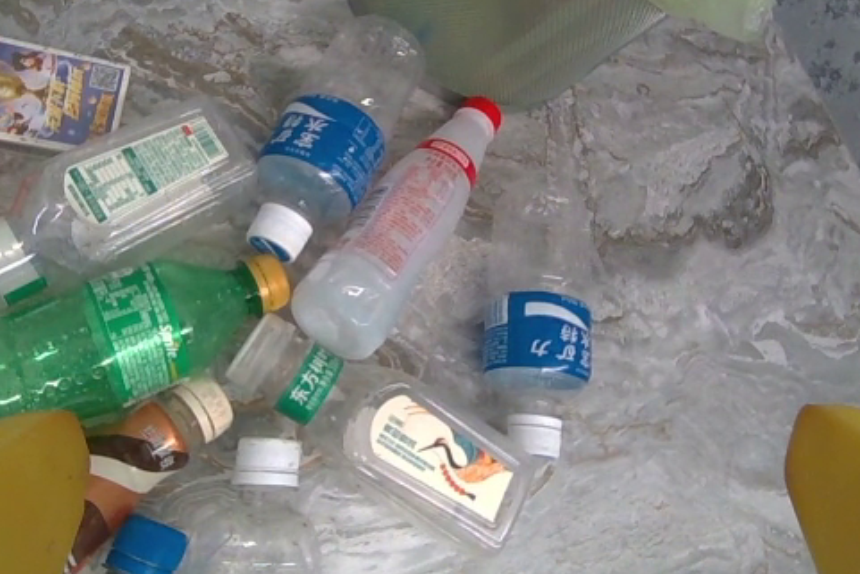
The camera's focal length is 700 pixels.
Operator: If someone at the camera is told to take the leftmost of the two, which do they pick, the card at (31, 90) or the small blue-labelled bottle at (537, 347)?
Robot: The card
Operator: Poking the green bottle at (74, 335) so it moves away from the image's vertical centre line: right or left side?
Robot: Right
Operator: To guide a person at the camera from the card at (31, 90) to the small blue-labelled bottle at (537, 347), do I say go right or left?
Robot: Right
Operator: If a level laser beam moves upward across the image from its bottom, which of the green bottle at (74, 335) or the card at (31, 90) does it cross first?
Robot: The green bottle
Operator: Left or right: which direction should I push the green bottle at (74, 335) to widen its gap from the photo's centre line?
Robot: Left
